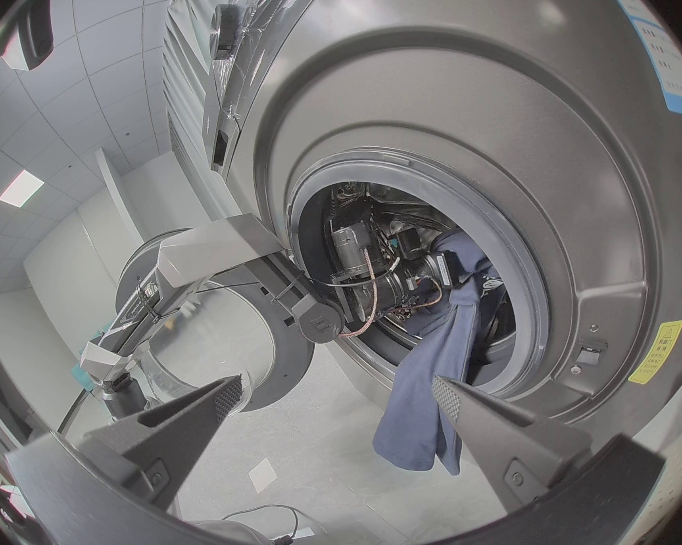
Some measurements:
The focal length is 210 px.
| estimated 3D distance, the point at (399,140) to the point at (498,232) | 0.08 m |
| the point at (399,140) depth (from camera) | 0.11 m |
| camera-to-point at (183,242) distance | 0.20 m |
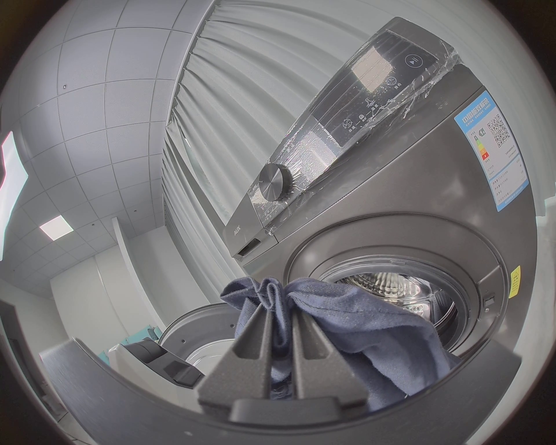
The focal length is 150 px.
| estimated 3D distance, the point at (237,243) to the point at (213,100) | 1.32 m |
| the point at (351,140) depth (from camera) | 0.14 m |
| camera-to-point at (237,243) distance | 0.38 m |
